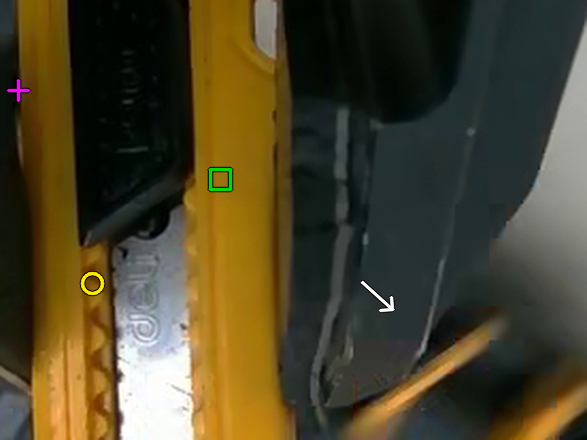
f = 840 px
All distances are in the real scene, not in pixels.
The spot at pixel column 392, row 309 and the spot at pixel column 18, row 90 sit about 46 mm from each other.
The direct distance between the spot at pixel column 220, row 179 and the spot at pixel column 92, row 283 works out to 17 mm.
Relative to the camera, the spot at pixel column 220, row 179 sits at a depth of 84 mm.
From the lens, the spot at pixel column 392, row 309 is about 69 mm away.
